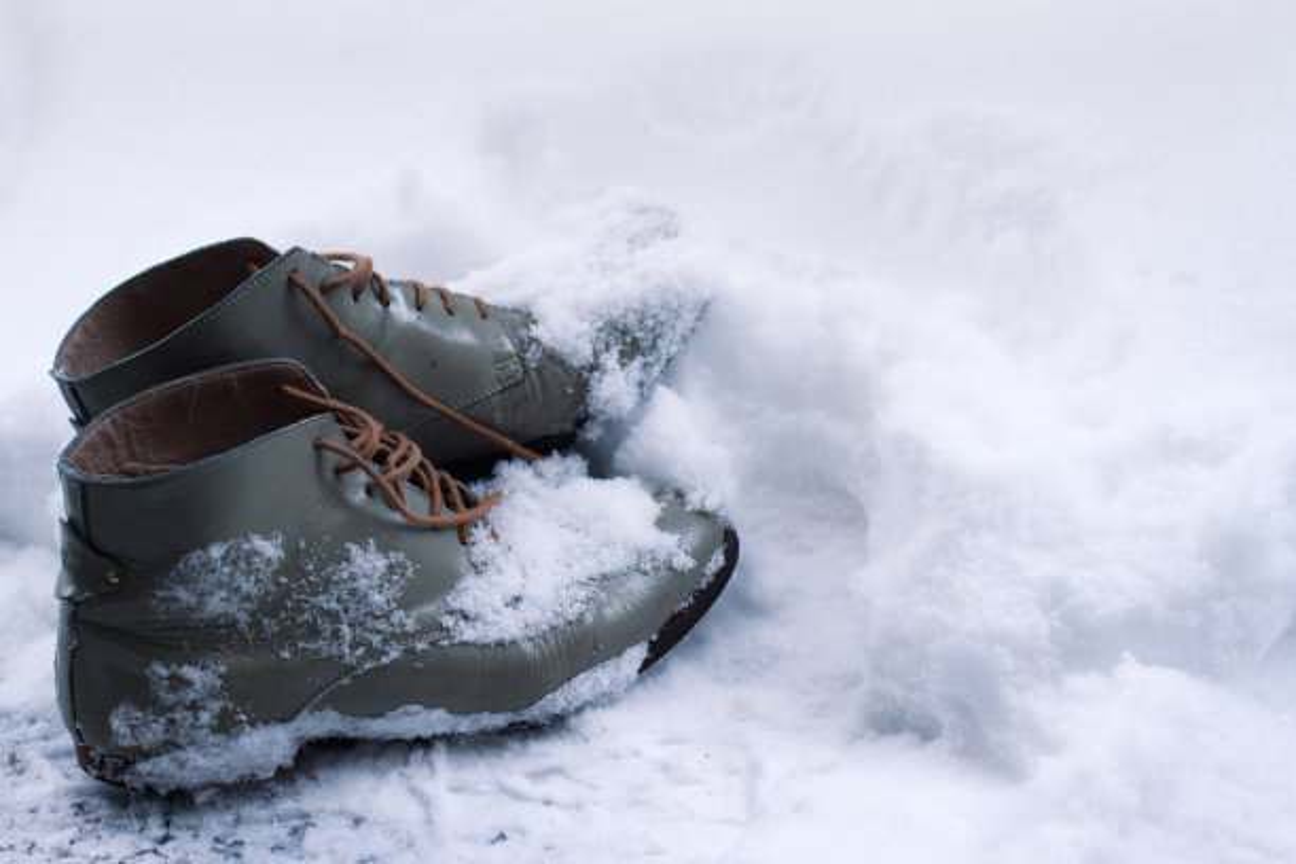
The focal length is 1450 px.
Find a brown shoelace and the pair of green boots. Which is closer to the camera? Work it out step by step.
Brown shoelace: at (384, 295), depth ≈ 64.3 cm
Pair of green boots: at (327, 519), depth ≈ 52.4 cm
Compare the depths: 52.4 < 64.3
Closer to the camera: pair of green boots
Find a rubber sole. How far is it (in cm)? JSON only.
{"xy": [655, 651], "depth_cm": 61.1}
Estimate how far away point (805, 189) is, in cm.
80.3
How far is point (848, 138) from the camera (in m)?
0.809
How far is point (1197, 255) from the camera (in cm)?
68.0
